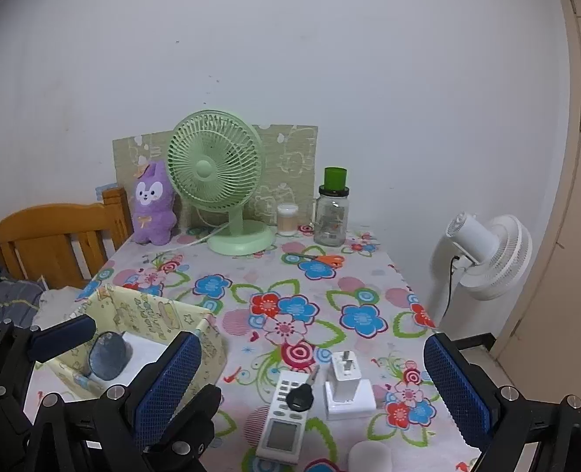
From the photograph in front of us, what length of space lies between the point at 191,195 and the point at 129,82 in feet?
1.422

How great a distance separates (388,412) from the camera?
0.842 feet

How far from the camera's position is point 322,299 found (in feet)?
1.526

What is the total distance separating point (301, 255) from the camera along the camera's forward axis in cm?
61.0

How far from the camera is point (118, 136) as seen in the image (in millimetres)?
629

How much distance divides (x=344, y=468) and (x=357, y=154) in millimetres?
694

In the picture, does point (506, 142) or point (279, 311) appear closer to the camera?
point (279, 311)

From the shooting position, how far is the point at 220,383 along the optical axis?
301mm

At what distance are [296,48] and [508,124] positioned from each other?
2.393ft

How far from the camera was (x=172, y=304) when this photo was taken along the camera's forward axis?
303 mm

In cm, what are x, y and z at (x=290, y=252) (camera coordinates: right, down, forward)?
(0.0, 3.8, 62.0)

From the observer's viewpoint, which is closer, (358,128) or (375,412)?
(375,412)

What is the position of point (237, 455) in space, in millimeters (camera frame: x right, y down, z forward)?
(-62, 229, 211)

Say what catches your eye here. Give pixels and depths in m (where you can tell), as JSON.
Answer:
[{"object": "white charger", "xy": [347, 381], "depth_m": 0.238}, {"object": "white floor fan", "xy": [489, 255], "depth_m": 0.620}, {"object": "small cup", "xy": [287, 220], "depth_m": 0.689}, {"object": "black key", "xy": [300, 397], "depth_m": 0.260}, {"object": "green lid", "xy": [335, 179], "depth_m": 0.593}, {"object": "wooden chair", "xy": [51, 242]}]

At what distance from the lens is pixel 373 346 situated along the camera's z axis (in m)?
0.359

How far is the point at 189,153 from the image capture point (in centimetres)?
48.2

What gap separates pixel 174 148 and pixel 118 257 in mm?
324

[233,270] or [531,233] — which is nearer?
[233,270]
